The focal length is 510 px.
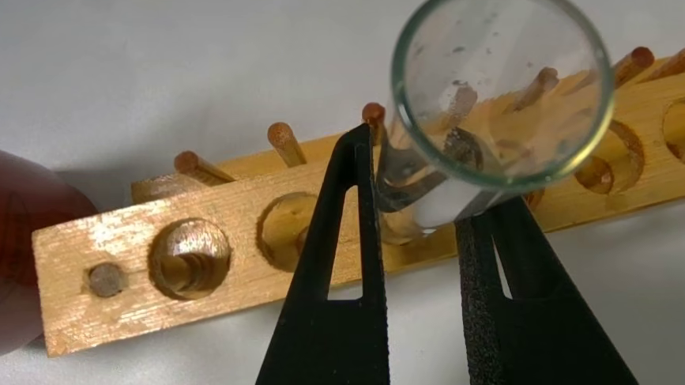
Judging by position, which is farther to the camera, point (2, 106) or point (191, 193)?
point (2, 106)

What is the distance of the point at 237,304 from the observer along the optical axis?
13.8cm

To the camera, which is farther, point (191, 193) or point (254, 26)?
point (254, 26)

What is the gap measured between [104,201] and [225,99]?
71 millimetres

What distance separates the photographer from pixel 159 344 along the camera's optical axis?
0.225 metres

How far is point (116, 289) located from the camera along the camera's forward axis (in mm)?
140

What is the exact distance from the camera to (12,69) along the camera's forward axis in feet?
0.826

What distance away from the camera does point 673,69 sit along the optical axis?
0.555 feet

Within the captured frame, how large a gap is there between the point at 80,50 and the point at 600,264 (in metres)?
0.263

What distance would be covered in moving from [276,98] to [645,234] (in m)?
0.177

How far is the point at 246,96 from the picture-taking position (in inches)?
9.48

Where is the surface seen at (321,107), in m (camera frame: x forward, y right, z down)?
(0.237, -0.010, -0.040)

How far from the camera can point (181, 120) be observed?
241mm

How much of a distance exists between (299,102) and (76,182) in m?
0.108

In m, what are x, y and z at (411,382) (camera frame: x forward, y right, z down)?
(0.216, 0.029, 0.078)

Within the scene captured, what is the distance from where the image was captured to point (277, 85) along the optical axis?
0.789 ft

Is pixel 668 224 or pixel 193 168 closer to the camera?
pixel 193 168

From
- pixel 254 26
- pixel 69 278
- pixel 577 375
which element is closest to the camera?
pixel 577 375

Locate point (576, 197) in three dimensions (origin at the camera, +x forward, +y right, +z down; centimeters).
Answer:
(13.7, 6.4, 0.1)

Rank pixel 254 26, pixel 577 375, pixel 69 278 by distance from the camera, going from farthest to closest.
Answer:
pixel 254 26 > pixel 69 278 > pixel 577 375

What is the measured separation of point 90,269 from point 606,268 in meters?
0.197

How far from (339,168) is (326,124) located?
0.124 meters

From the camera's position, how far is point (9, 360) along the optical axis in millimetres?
229
